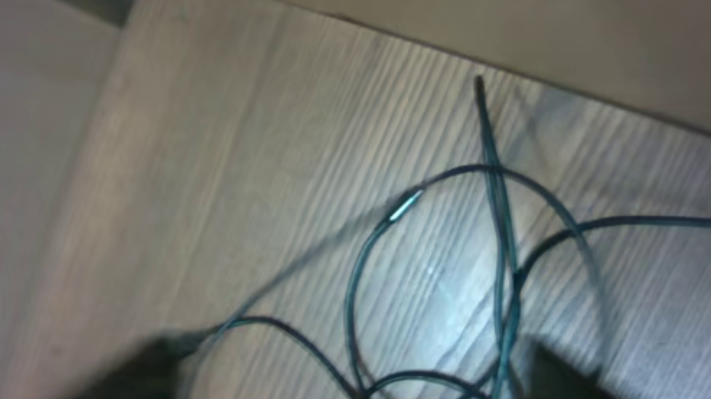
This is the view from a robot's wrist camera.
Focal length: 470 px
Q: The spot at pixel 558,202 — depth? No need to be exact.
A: 29 cm
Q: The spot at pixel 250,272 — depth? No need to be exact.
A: 38 cm
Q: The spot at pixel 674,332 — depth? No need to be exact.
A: 27 cm
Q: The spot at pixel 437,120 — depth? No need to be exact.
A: 33 cm
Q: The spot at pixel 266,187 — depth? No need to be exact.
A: 38 cm
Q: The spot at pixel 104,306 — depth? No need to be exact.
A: 44 cm
